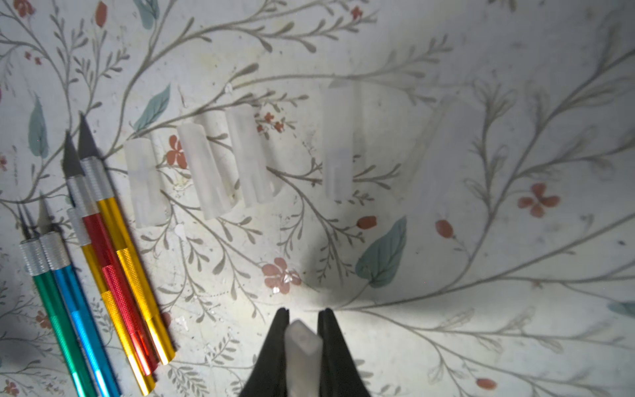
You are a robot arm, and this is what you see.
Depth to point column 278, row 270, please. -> 11.0 centimetres.
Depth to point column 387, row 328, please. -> 10.5 centimetres.
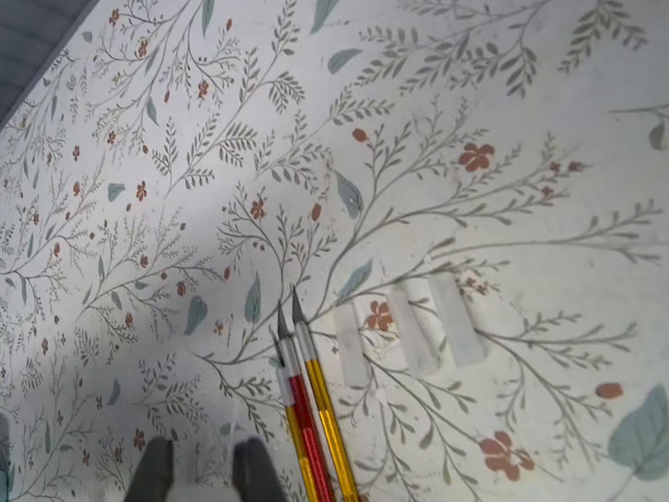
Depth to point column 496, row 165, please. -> 24.0 centimetres.
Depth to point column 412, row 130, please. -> 26.2 centimetres.
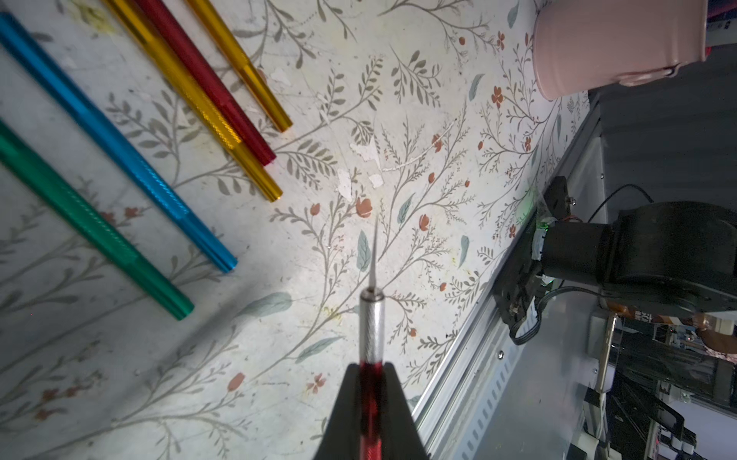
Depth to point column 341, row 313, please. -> 15.0 centimetres.
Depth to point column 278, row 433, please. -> 13.3 centimetres.
